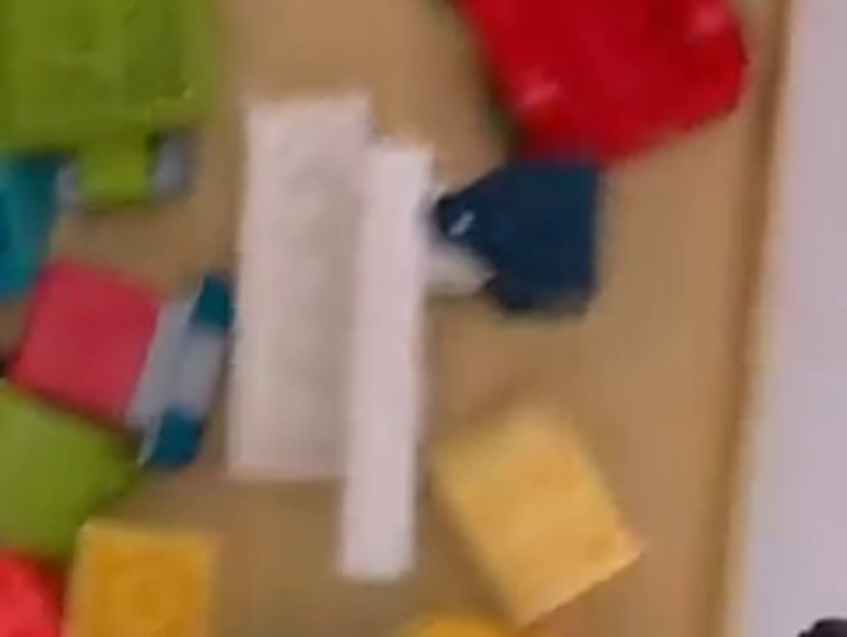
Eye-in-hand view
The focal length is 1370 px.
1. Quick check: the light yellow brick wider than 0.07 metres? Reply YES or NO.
NO
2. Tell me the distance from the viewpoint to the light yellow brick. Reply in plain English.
From where the picture was taken, the light yellow brick is about 0.311 metres away.
